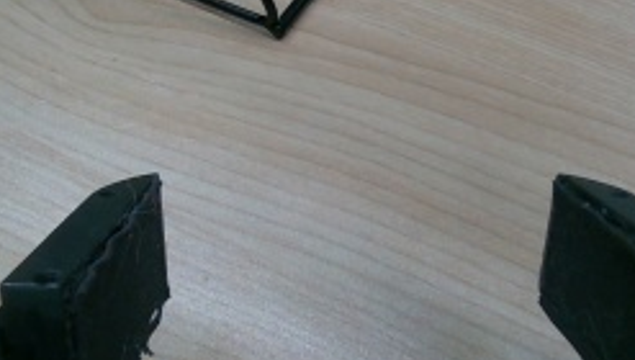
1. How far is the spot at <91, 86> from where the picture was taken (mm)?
169 millimetres
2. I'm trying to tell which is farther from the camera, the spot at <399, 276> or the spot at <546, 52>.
The spot at <546, 52>
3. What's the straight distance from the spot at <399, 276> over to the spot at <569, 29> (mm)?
104 millimetres
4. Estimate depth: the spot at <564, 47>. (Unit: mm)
177 millimetres
